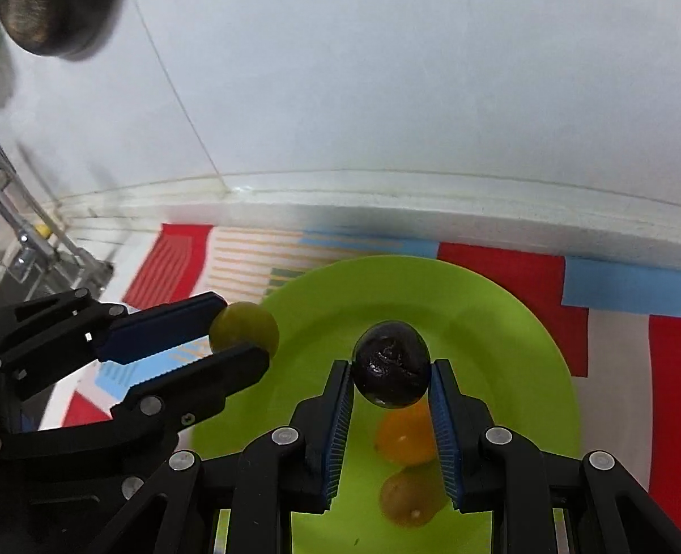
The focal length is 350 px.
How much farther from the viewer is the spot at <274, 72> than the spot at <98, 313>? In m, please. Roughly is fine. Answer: 0.06 m
